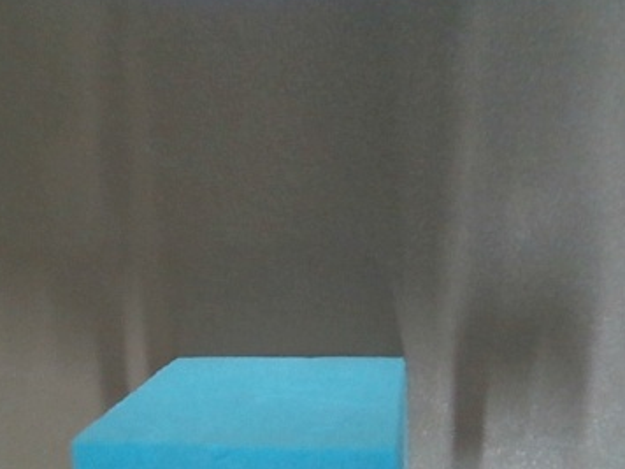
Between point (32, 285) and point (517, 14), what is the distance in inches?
5.55

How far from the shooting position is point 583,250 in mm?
161

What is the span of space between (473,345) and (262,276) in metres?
0.056

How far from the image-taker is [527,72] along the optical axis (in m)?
0.160

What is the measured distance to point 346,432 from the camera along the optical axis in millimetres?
122

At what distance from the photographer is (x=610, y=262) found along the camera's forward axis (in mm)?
161

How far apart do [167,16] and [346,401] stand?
0.337ft

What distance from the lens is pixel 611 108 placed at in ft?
0.517

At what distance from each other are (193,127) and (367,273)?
5.7 cm

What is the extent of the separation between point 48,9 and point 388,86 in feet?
0.289

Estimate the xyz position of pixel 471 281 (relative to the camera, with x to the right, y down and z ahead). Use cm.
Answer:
(3.9, 1.2, 16.6)

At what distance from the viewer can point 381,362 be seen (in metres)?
0.168

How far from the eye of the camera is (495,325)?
6.55 inches

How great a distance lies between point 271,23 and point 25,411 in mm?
125

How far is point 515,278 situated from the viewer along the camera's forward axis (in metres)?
0.165

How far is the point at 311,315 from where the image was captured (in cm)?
17.3

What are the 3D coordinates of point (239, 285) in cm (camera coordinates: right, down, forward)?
(-1.9, 1.3, 17.6)

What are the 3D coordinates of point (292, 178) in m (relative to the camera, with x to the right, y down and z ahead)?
(-0.005, -0.014, 0.171)
